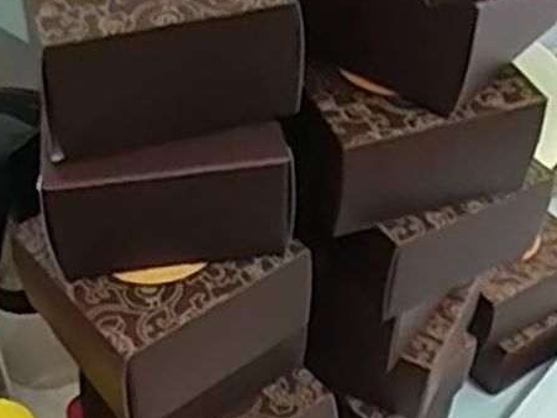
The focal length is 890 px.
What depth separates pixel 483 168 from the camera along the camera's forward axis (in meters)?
0.359

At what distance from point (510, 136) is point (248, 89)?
4.22 inches

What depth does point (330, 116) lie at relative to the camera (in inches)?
13.21

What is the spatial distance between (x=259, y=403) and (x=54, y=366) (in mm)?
172

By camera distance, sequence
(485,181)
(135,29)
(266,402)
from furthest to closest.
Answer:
(266,402) > (485,181) > (135,29)

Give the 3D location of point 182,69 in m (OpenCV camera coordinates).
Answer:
(-0.033, -0.047, 0.305)

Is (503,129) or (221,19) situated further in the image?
(503,129)

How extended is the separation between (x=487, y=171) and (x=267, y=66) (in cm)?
10.4

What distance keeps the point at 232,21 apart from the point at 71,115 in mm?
63

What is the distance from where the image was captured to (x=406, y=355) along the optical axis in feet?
1.397

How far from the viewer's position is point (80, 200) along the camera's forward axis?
315 mm

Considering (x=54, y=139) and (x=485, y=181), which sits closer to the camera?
(x=54, y=139)

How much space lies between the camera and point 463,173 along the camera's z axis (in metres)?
0.357

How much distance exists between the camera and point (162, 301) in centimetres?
32.6

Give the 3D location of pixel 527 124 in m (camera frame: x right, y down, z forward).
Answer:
(0.096, -0.032, 0.352)

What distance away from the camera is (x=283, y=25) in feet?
1.006

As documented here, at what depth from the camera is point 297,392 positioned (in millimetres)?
407

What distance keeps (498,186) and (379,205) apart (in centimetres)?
5.2

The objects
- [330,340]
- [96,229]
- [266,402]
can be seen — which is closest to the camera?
[96,229]

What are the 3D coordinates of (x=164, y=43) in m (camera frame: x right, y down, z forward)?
(-0.038, -0.054, 0.297)

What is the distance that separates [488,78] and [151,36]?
0.436 ft

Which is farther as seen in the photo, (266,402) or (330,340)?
(330,340)

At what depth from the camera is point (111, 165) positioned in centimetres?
31.4
